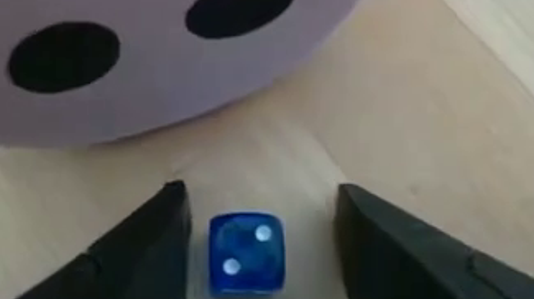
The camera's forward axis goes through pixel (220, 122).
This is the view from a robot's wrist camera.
Estimate the offset from the camera to the small blue die in millimetres, expressed along x right, y down, z forward.
Answer:
(5, 25, 97)
